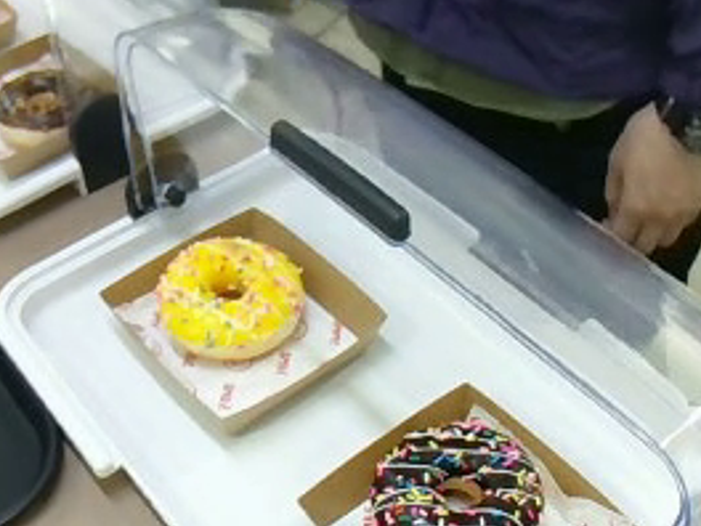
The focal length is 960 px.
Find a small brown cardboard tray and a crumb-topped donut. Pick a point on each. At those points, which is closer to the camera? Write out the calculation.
Small brown cardboard tray: pixel (234, 397), depth ≈ 58.5 cm
Crumb-topped donut: pixel (458, 490), depth ≈ 49.7 cm
Depths: 49.7 < 58.5
Answer: crumb-topped donut
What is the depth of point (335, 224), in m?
0.688
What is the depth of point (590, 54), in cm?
69.0
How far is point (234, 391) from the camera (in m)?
0.588
